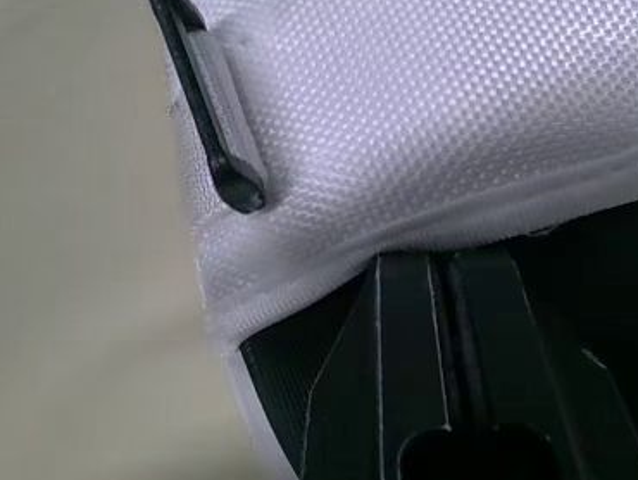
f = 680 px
Query: Estimate the camera's range to the surface at <437, 339>.
Result: around 7.1 cm
Query: I'd like the distance from the camera to the surface at <325, 111>.
Result: around 9.0 cm
Query: Estimate the true distance between the surface at <556, 360> and the surface at <459, 251>.
Result: around 2.3 cm
Query: Camera-to-surface at <556, 360> range?
Result: around 6.7 cm
Query: Work out how far the surface at <433, 278> is from the camera's viewpoint.
Result: around 8.3 cm
